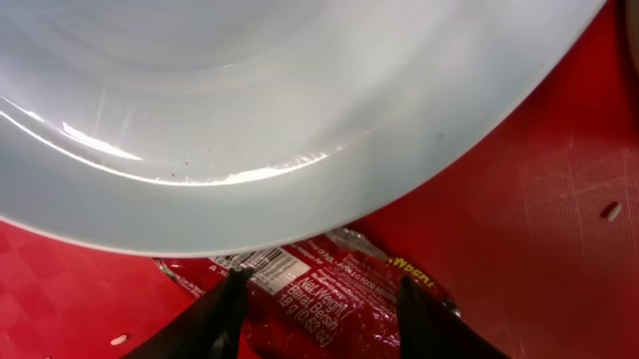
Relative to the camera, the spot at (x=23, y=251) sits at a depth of 0.104 meters.
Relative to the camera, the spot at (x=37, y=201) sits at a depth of 0.080 meters.
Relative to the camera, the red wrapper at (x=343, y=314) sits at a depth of 0.098 meters.
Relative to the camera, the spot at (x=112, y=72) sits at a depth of 0.083 meters.
